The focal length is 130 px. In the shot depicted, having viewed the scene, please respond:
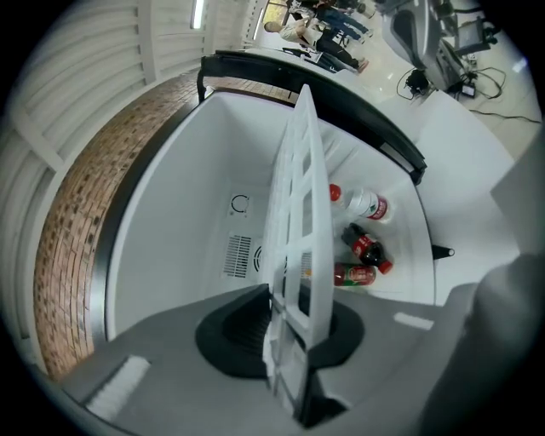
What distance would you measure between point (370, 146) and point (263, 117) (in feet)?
0.628

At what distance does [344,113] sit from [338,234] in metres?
0.283

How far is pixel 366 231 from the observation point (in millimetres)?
294

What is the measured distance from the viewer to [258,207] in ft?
0.983

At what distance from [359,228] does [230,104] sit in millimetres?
379

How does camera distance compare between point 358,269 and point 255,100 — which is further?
point 358,269

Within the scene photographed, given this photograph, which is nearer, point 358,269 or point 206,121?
point 206,121

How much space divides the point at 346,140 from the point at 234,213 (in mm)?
263

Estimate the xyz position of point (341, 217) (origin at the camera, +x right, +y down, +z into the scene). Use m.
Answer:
(0.184, 0.006, 0.329)

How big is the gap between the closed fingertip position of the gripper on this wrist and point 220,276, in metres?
0.189

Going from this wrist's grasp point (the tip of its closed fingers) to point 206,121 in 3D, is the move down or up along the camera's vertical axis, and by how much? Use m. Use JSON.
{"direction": "up", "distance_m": 0.165}

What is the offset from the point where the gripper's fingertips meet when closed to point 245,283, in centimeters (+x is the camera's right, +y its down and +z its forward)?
(-6.7, 9.0, 13.6)

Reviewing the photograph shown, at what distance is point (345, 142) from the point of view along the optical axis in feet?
0.606

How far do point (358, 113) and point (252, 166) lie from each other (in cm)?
21.0

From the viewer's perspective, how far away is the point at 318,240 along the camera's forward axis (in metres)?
0.063

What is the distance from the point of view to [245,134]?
185 mm

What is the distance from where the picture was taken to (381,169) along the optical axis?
0.722 ft

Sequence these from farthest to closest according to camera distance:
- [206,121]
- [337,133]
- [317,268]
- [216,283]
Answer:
1. [216,283]
2. [337,133]
3. [206,121]
4. [317,268]

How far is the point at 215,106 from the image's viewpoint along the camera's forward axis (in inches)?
4.96

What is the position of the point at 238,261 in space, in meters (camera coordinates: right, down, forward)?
(-0.075, 0.098, 0.255)

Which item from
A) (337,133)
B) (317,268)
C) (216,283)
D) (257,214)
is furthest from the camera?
(257,214)

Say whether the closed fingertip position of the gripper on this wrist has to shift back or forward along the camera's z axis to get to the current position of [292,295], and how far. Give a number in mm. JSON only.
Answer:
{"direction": "back", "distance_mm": 26}

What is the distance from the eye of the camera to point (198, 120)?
0.355 feet

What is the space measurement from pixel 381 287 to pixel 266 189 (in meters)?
0.373

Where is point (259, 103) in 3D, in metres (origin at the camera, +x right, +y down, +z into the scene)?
(-0.020, -0.154, 0.142)

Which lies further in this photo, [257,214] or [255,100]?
[257,214]

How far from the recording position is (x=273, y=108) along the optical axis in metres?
0.149
